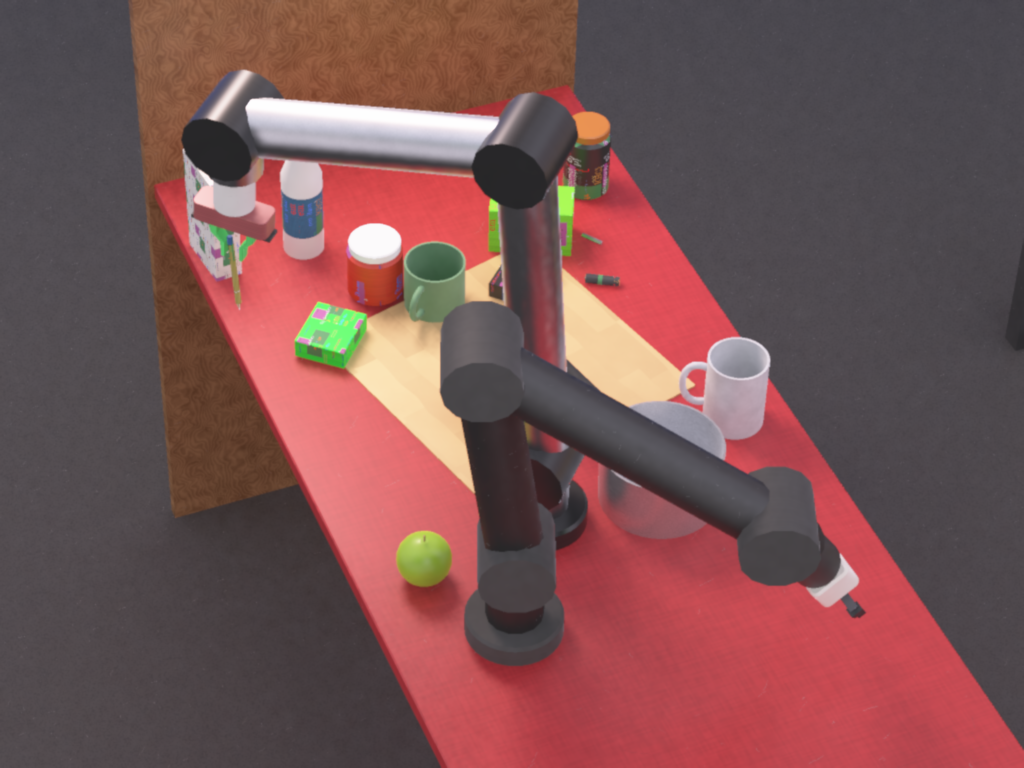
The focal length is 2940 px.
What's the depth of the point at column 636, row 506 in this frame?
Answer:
Close to 12.8ft.
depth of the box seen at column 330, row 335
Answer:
Depth: 13.6ft.
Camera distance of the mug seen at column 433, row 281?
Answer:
The depth is 13.7ft.
